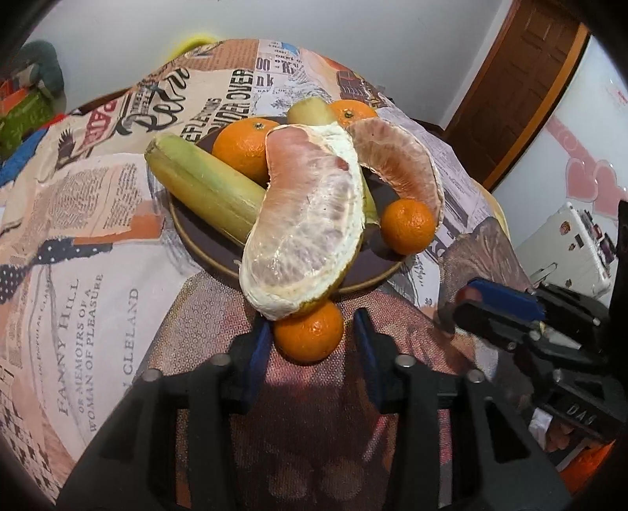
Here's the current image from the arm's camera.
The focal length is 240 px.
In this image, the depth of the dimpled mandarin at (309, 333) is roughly 10.3 centimetres.
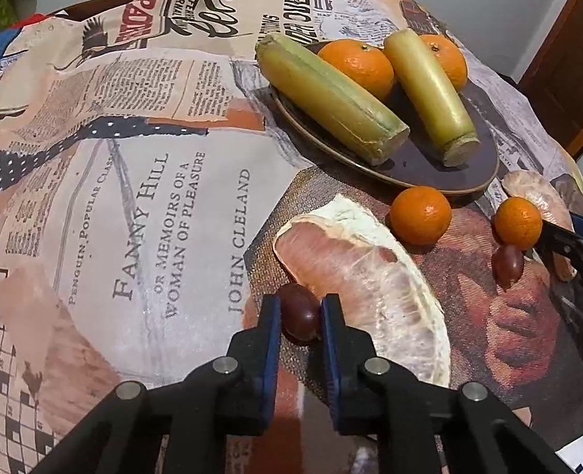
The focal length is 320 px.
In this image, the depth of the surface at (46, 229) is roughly 12.9 centimetres.
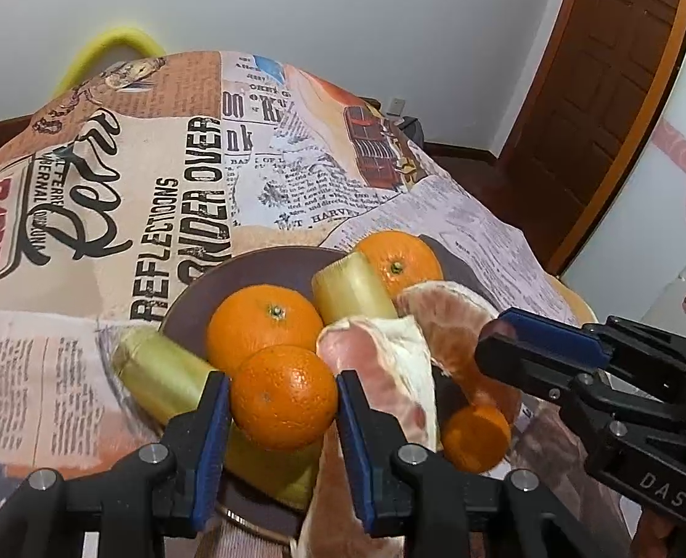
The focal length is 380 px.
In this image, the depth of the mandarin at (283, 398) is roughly 10.2 centimetres.
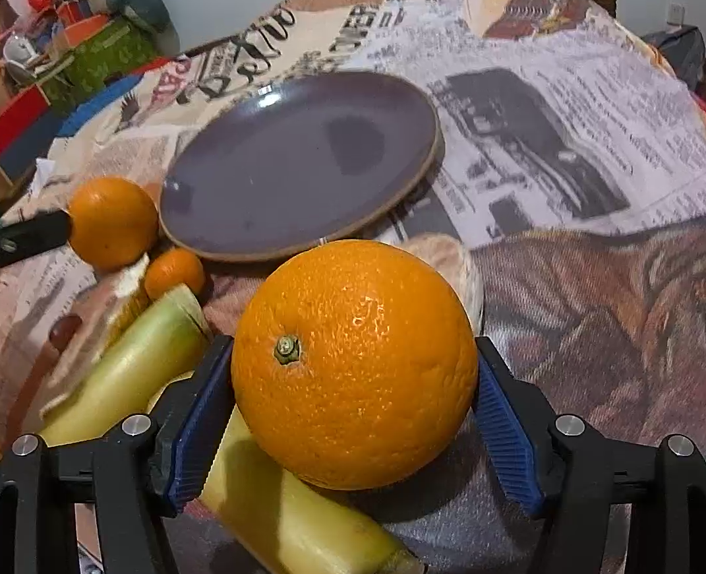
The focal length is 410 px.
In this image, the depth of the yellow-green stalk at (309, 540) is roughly 10.1 centimetres.
